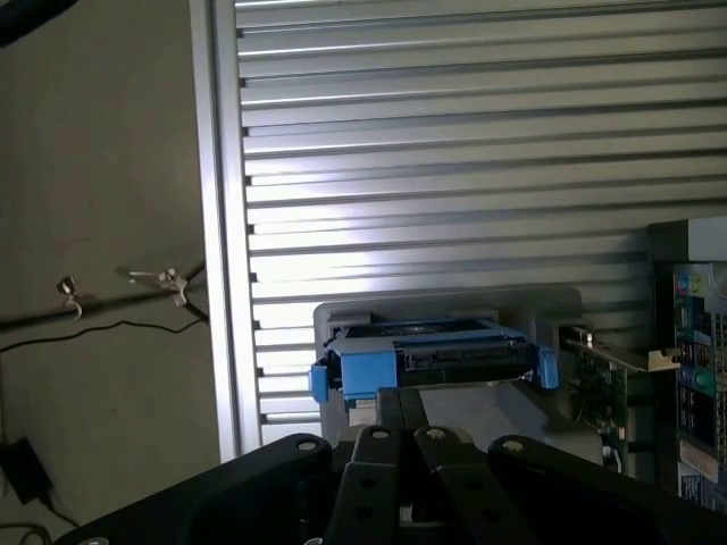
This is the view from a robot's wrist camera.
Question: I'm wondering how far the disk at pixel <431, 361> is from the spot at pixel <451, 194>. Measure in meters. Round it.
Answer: 0.19 meters

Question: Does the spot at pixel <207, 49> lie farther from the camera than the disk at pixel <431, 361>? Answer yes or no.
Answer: yes

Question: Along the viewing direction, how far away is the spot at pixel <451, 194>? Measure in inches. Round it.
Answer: 14 inches

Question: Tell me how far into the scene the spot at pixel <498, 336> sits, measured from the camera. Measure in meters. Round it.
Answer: 0.25 meters

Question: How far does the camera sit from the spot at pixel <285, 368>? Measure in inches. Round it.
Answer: 15 inches

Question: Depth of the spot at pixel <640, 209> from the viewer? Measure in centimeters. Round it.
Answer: 36 centimeters

